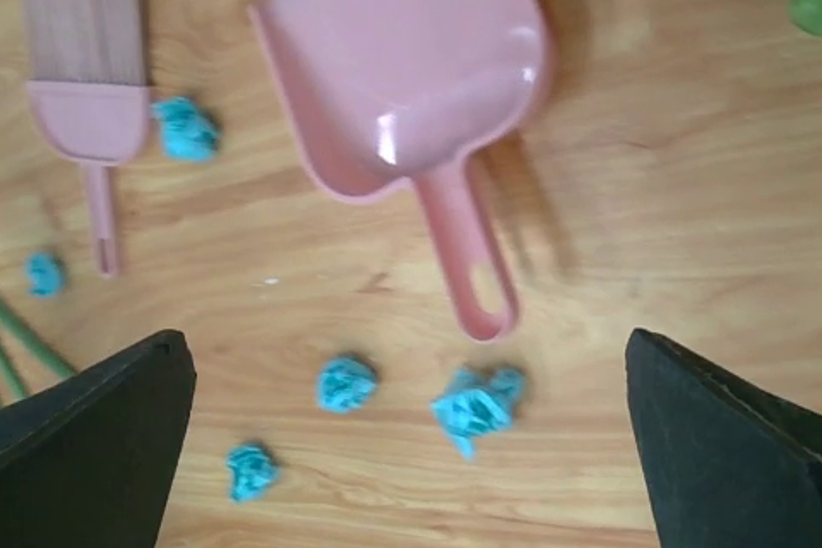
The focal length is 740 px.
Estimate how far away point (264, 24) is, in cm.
38.7
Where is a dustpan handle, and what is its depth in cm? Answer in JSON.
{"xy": [468, 252], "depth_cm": 32.3}
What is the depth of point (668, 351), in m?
0.12
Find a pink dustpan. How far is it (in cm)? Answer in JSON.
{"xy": [403, 33], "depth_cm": 34.9}
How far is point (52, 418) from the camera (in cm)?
9.6
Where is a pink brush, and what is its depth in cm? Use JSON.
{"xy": [86, 19], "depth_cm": 46.1}
